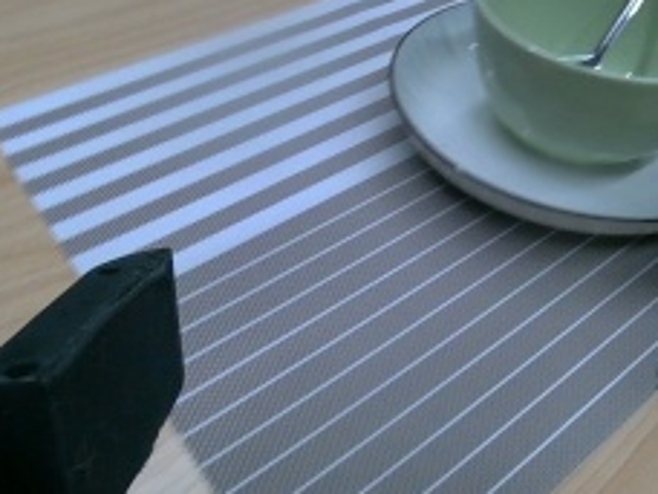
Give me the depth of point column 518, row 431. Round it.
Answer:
8 inches
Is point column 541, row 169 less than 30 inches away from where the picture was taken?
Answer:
Yep
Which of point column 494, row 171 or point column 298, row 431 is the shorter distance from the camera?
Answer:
Point column 298, row 431
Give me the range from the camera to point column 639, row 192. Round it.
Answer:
11 inches
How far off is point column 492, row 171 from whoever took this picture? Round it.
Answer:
11 inches
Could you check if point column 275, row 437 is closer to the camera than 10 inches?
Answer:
Yep
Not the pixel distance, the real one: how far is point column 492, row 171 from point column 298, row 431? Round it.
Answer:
6 inches
